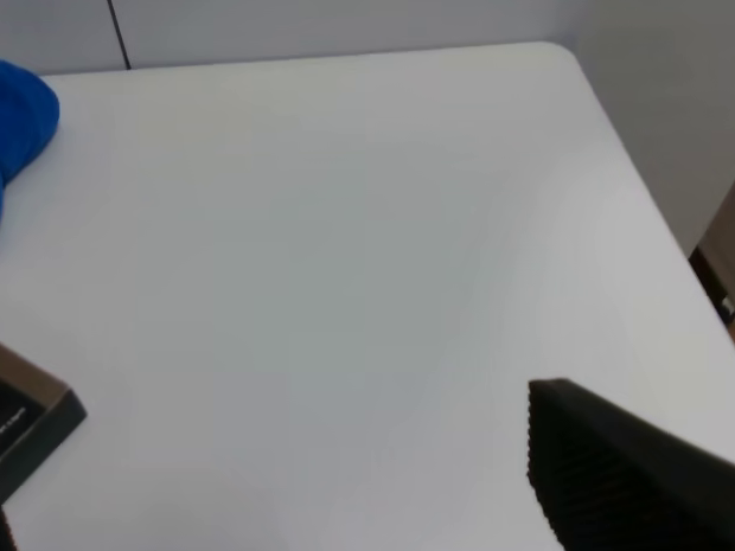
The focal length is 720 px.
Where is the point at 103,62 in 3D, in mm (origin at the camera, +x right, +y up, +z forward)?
(-230, 186, 637)

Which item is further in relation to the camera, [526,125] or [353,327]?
[526,125]

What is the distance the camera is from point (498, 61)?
2.265 ft

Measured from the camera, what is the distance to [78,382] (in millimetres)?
428

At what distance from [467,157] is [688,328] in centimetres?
21.6

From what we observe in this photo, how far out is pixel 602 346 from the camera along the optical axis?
18.42 inches

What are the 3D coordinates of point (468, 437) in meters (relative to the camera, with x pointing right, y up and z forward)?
(0.059, -0.094, 0.418)

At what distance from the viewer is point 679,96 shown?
31.18 inches

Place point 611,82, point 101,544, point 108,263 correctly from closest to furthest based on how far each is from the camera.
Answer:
1. point 101,544
2. point 108,263
3. point 611,82

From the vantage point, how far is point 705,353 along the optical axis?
0.469m

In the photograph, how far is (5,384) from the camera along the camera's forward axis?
389 millimetres

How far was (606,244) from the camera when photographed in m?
0.532

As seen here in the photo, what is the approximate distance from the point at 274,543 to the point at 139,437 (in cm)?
9.9

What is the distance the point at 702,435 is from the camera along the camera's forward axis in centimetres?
42.8

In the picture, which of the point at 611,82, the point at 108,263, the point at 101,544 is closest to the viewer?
the point at 101,544

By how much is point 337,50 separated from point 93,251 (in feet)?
1.008

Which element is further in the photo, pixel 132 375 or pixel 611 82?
pixel 611 82

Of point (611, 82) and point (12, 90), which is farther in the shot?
point (611, 82)

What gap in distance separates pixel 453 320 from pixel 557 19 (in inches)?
14.18

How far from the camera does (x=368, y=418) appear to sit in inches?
16.66

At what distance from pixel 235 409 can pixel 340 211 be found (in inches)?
7.16

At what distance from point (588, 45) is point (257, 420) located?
50.9cm

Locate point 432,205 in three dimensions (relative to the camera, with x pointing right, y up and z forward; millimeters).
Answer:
(49, 53, 551)
